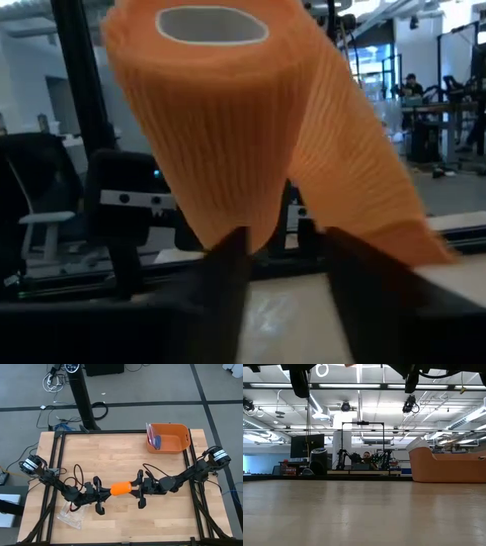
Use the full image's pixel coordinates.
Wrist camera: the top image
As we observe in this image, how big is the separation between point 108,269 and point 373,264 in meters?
0.64

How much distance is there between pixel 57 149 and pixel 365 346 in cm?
240.3

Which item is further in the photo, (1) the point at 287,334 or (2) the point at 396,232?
(1) the point at 287,334

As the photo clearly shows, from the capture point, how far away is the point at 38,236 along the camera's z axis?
181.5cm

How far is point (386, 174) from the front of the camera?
9.7 centimetres

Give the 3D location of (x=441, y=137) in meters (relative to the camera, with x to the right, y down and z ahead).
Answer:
(2.658, -0.602, 4.267)

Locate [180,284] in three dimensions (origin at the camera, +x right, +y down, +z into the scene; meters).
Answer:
(-0.013, 0.021, 0.067)

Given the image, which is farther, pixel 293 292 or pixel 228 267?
pixel 293 292

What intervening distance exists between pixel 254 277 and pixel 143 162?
0.40 meters

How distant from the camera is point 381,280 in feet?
0.22

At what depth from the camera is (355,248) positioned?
0.277 feet

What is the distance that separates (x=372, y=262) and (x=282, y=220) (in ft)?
0.48

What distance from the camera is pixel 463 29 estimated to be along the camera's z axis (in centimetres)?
437.3

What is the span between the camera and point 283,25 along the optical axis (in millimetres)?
75

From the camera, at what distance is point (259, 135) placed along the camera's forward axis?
0.08 m

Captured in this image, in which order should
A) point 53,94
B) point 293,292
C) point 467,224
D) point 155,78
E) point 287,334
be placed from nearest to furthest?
point 155,78, point 287,334, point 293,292, point 467,224, point 53,94

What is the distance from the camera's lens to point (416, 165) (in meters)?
4.30
